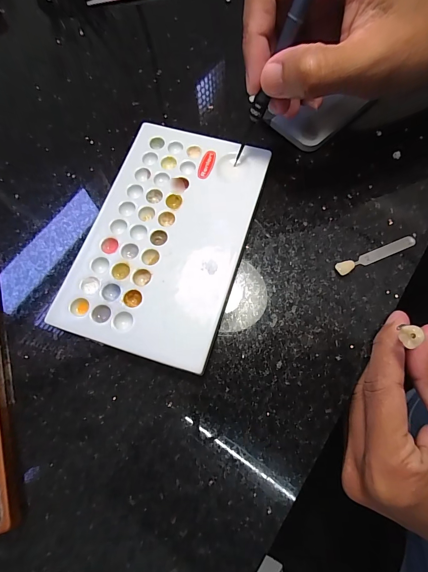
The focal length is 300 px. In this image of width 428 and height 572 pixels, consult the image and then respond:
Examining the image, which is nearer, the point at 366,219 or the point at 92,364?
the point at 92,364

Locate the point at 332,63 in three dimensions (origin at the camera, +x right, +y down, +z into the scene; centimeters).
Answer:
(5.5, -10.2, 14.4)

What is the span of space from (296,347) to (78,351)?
0.126m

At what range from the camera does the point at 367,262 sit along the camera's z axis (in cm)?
18.5

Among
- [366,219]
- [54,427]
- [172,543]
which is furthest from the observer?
[366,219]

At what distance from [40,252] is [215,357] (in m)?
0.179

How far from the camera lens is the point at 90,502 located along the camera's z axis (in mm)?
143

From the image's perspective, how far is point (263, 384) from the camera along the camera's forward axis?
0.161 m

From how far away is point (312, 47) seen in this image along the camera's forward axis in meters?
0.145

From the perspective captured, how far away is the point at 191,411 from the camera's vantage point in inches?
6.15

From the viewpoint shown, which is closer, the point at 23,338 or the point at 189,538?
the point at 189,538

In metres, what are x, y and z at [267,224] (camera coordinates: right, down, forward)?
(0.036, -0.040, 0.199)

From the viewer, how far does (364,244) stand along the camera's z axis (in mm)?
190

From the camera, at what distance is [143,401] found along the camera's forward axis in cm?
16.0

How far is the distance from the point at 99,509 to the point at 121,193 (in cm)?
17.9

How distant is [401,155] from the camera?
21.4 centimetres

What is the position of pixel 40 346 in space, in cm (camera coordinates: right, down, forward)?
(-10.1, 3.6, 17.5)

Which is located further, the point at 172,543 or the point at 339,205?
the point at 339,205

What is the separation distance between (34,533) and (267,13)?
0.274 meters

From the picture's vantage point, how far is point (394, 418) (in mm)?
136

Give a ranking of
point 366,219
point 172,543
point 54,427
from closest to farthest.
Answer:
point 172,543 → point 54,427 → point 366,219

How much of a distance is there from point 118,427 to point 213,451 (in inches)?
2.03

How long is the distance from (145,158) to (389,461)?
0.223 m
